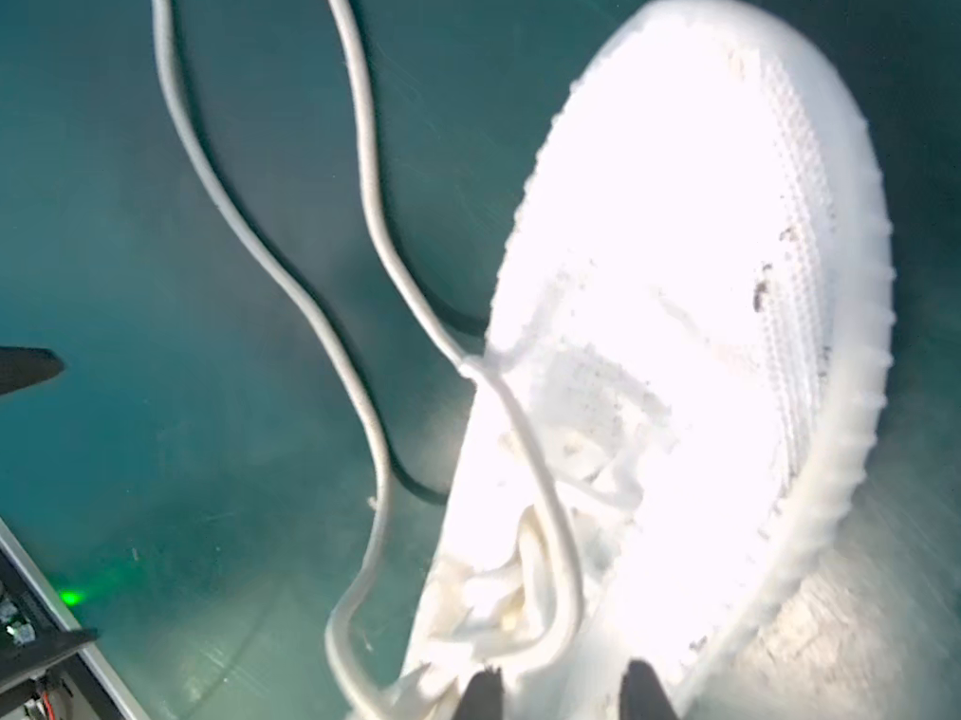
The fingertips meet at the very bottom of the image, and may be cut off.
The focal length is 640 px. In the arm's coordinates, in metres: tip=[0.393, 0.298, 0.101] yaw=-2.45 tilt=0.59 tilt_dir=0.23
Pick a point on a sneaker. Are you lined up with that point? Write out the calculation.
Sneaker: at (693, 293)
Going straight down, the gripper lands at: (668, 541)
Error right in the image ≈ 0.002 m
Error up in the image ≈ 0.050 m
Image right, in the arm's axes = (cos(yaw), sin(yaw)) = (cos(-2.45), sin(-2.45)) = (-0.770, -0.638)
Image up, in the arm's axes = (-sin(yaw), cos(yaw)) = (0.638, -0.770)
Move = error right · image right + error up · image up = 0.002 · (-0.770, -0.638) + 0.050 · (0.638, -0.770) = (0.030, -0.040) m
Goal = tip + move = (0.393, 0.298) + (0.030, -0.040) = (0.423, 0.258) m
Length of the move = √(0.030² + (-0.040)²) = 0.050 m
Lined up (within 0.02 m)? 0.050 ≥ 0.02, so no
